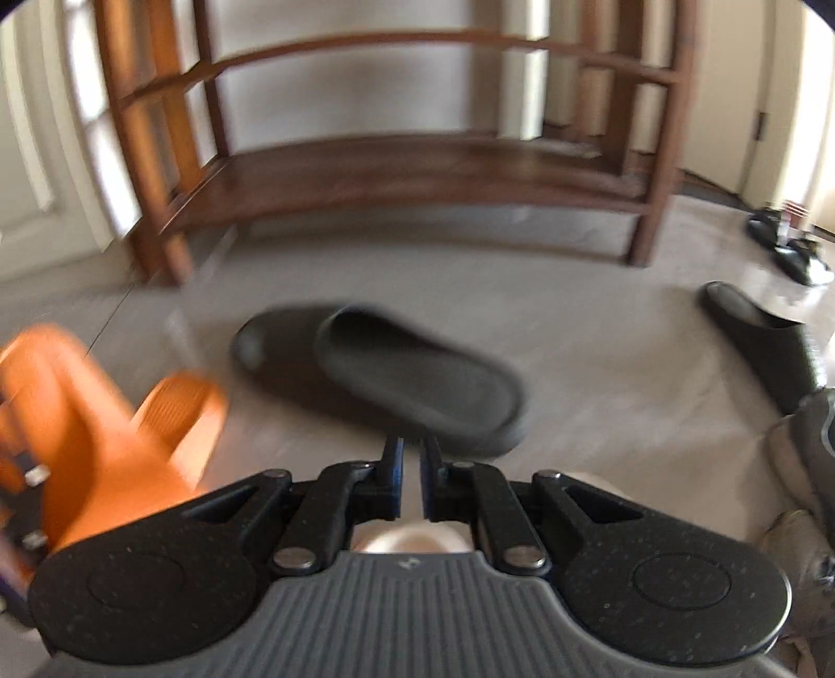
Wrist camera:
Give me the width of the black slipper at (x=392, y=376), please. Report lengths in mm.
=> 97 mm.
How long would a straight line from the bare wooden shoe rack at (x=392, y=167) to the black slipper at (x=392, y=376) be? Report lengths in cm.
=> 30.6 cm.
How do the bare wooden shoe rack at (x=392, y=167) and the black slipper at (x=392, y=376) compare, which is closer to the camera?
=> The black slipper.
